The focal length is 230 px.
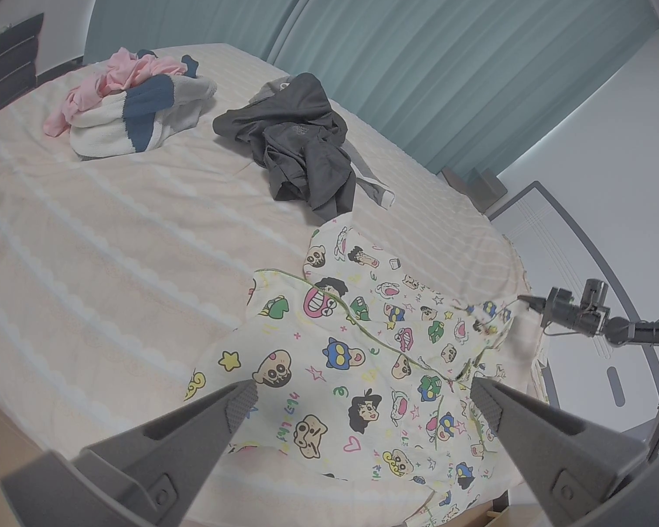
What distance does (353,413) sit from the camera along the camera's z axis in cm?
25.4

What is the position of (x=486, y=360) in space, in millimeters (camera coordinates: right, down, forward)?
(369, 234, 429)

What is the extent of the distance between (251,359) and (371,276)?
265 mm

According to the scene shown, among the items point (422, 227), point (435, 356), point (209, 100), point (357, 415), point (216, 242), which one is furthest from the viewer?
point (422, 227)

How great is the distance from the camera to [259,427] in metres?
0.20

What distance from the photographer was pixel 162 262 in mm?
253

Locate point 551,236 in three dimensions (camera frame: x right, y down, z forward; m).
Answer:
(1.140, -0.158, 0.824)

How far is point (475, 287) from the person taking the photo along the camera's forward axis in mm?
621

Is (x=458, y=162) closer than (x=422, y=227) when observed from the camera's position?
No

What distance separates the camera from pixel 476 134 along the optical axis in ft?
4.03

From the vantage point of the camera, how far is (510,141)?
1186mm

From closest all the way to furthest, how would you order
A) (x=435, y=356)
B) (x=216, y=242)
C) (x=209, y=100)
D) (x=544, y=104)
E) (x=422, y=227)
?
(x=216, y=242) → (x=435, y=356) → (x=209, y=100) → (x=422, y=227) → (x=544, y=104)

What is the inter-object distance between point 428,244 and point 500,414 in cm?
62.8

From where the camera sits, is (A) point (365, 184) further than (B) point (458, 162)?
No

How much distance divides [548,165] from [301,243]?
65.29 inches

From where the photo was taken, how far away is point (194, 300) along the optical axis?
25.0 cm

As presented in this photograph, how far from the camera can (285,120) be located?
0.41 metres

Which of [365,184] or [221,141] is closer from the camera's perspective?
[221,141]

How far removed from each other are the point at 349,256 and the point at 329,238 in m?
0.06

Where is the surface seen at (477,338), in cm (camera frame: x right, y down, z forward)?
(34.9, 18.0, 44.9)

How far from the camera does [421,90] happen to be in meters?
1.08

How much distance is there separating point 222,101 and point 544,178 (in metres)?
1.70

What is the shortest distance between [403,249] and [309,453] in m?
0.47
